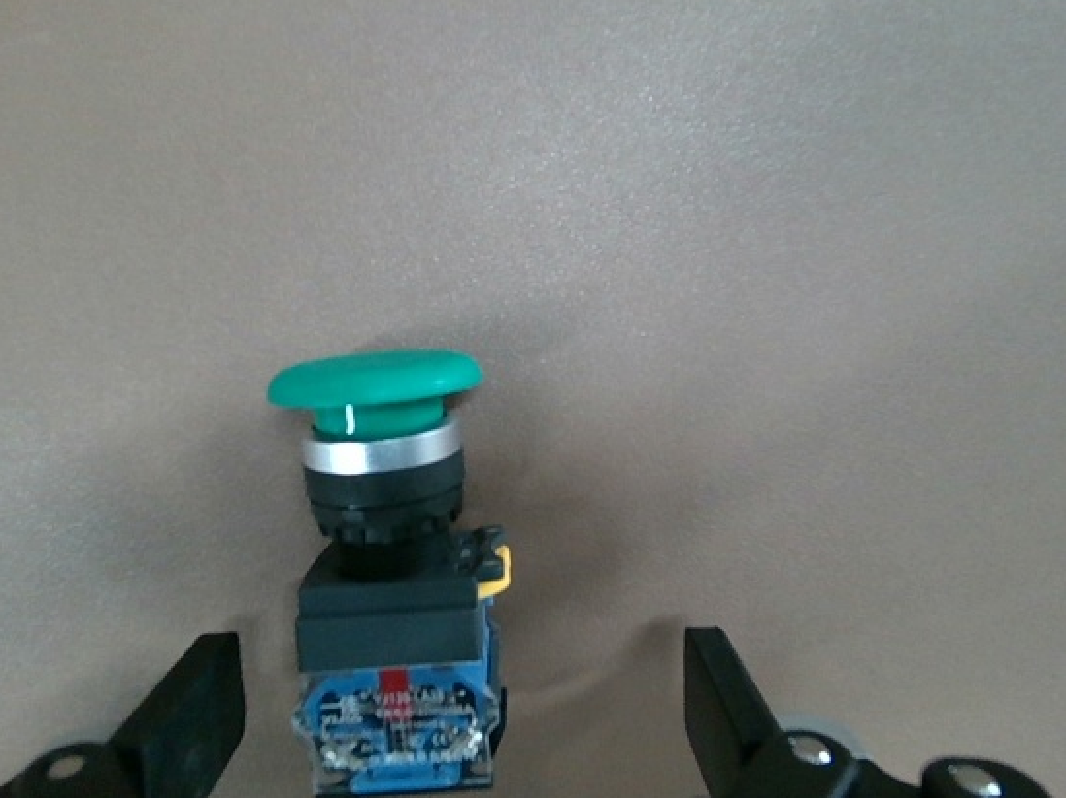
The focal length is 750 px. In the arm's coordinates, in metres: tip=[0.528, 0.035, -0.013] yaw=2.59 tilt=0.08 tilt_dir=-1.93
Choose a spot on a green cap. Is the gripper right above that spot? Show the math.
Green cap: at (381, 395)
Where the gripper would land: (463, 643)
Error right in the picture ≈ -0.010 m
Error up in the picture ≈ 0.057 m
Picture right, in the arm's axes = (cos(yaw), sin(yaw)) = (cos(2.59), sin(2.59)) = (-0.852, 0.524)
Picture up, in the arm's axes = (-sin(yaw), cos(yaw)) = (-0.524, -0.852)
Move = error right · picture right + error up · picture up = -0.010 · (-0.852, 0.524) + 0.057 · (-0.524, -0.852) = (-0.021, -0.054) m
New position = tip + move = (0.528, 0.035) + (-0.021, -0.054) = (0.507, -0.019) m
Distance to move = √((-0.021)² + (-0.054)²) = 0.058 m
Lined up (within 0.02 m)? 0.058 ≥ 0.02, so no
